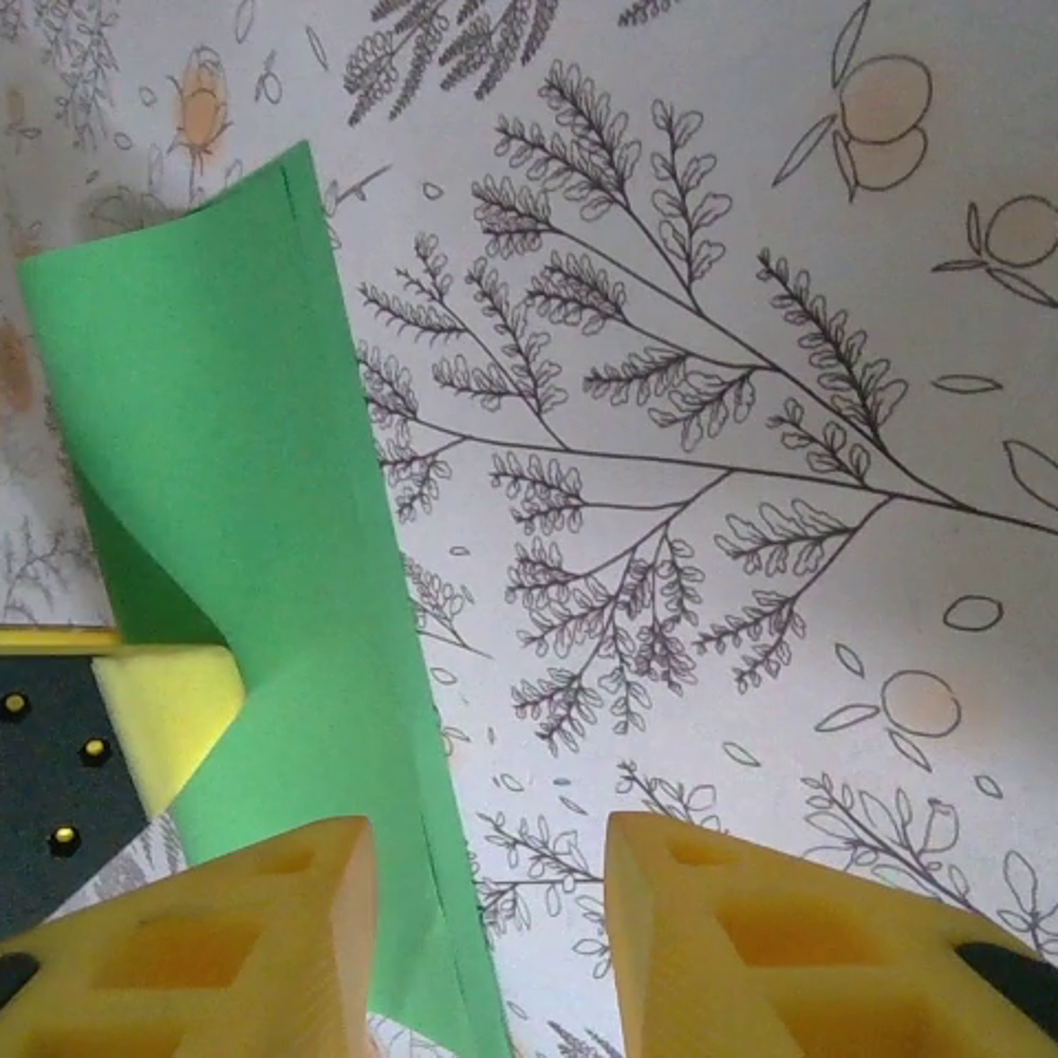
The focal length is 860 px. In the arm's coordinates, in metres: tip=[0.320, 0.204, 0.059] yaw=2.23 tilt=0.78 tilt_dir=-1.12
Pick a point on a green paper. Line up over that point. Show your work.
Green paper: pixel (192, 336)
Going straight down, the gripper lands at: (710, 702)
Gap right in the picture ≈ -0.119 m
Gap up in the picture ≈ 0.049 m
Picture right, in the arm's axes = (cos(yaw), sin(yaw)) = (cos(2.23), sin(2.23)) = (-0.612, 0.790)
Picture up, in the arm's axes = (-sin(yaw), cos(yaw)) = (-0.790, -0.612)
Move = gap right × picture right + gap up × picture up = -0.119 × (-0.612, 0.790) + 0.049 × (-0.790, -0.612) = (0.034, -0.124) m
Goal = tip + move = (0.320, 0.204) + (0.034, -0.124) = (0.354, 0.080) m
Length of the move = √(0.034² + (-0.124)²) = 0.129 m
Lined up before the move (within 0.02 m)? 0.129 ≥ 0.02, so no
